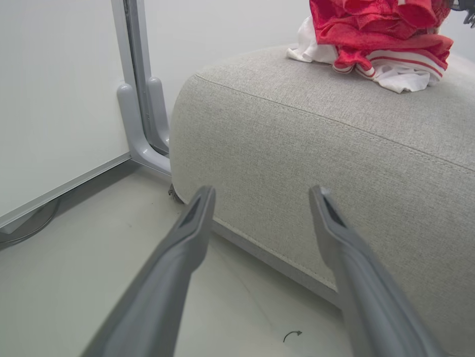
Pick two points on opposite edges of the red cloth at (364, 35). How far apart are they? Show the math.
Real size: about 15.4 cm
Endpoints: (315, 35), (438, 35)
Size in pixels = 438 - 315 = 123 px
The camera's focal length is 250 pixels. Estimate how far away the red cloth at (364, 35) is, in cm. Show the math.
Depth = focal length * real size / size in pixels = 250 * 15.4 / 123 = 31.3 cm
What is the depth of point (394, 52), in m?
0.316
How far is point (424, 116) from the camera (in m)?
0.266
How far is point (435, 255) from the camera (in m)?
0.247
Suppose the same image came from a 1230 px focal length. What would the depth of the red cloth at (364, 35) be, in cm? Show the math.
Depth = focal length * real size / size in pixels = 1230 * 15.4 / 123 = 154.0 cm
